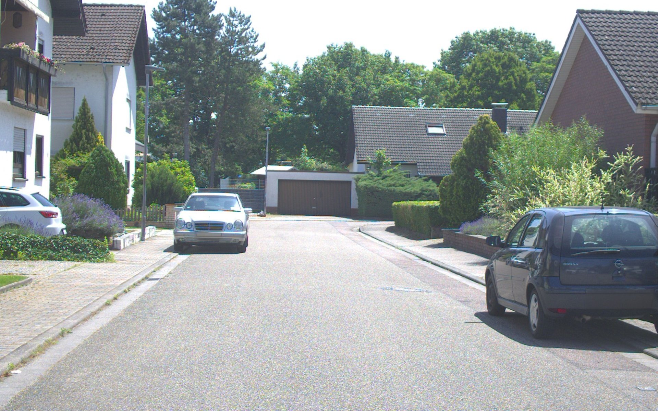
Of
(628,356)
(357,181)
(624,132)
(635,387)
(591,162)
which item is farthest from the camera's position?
(357,181)

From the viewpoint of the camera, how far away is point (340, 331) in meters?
12.4

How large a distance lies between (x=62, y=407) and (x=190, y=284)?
10.00 m

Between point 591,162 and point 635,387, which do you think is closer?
point 635,387

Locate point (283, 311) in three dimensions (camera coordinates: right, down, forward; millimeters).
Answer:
(-520, 1326, 14207)

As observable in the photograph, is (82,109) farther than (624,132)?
Yes

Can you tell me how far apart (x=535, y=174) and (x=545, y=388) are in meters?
18.3

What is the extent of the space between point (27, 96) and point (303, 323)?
56.6ft

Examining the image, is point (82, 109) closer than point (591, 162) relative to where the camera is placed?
No

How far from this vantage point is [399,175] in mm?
66370

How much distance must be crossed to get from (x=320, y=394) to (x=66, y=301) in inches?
278

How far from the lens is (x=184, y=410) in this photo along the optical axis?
7.86 metres

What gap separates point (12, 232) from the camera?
23.4 meters

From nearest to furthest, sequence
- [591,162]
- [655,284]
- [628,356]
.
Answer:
[628,356] < [655,284] < [591,162]

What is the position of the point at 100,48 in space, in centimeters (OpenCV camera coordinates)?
(-916, -613, 4751)

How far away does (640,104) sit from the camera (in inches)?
1104

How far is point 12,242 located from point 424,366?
15.0 m

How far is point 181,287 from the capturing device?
17448 millimetres

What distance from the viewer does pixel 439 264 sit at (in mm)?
25053

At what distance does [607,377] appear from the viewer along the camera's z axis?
989 cm

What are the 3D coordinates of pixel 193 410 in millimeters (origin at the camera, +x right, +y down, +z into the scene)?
(-902, 1408, 7950)

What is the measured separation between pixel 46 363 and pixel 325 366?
242 cm

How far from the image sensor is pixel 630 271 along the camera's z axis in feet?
40.1
